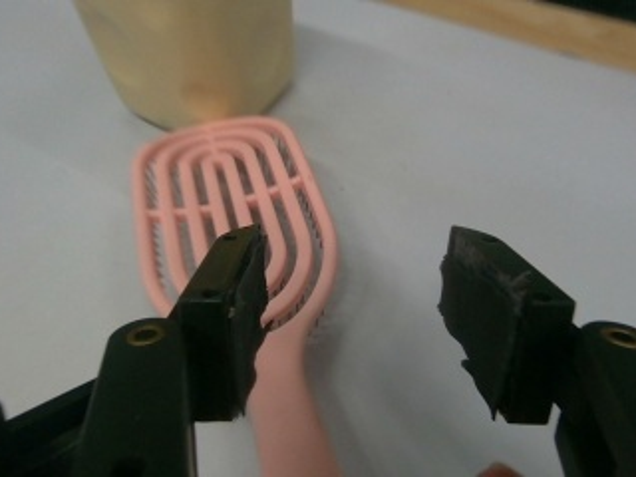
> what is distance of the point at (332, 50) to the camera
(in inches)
About 11.2 inches.
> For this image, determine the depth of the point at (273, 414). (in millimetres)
The point at (273, 414) sits about 133 millimetres away.
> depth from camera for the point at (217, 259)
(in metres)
Estimated at 0.086 metres.
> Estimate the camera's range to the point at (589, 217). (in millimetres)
207 millimetres or so.
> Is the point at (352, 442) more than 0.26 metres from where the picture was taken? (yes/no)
no
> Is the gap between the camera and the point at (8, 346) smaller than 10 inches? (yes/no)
yes
